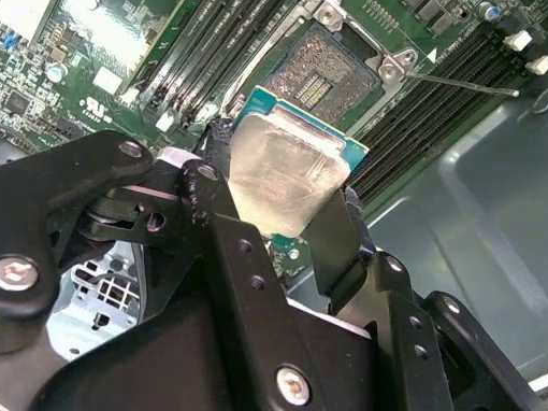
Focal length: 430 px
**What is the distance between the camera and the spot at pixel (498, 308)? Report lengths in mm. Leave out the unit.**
191

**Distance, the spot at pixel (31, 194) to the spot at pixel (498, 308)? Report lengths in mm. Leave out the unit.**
190

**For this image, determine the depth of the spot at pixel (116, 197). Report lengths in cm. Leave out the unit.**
9.7

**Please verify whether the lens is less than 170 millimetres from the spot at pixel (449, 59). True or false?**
false

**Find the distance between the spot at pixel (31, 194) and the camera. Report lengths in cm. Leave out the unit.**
7.3

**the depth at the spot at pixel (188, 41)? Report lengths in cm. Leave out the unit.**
22.2

